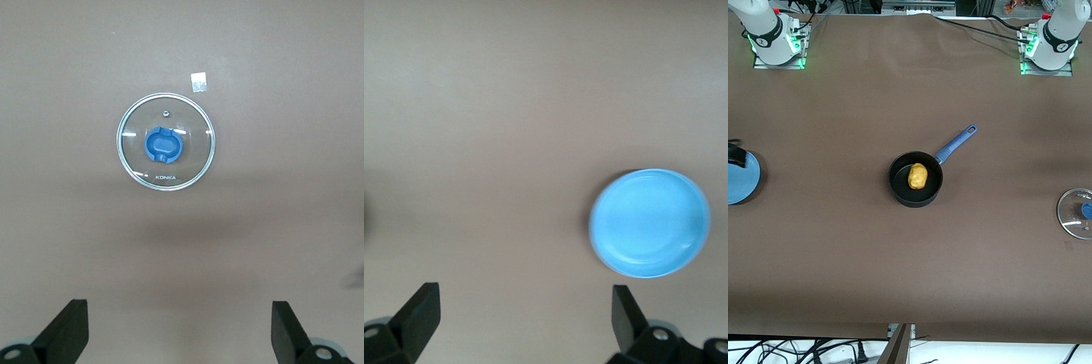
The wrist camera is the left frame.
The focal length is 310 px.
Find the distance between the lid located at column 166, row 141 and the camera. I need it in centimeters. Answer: Roughly 51.9 cm.
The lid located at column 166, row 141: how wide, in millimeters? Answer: 169 mm, roughly.
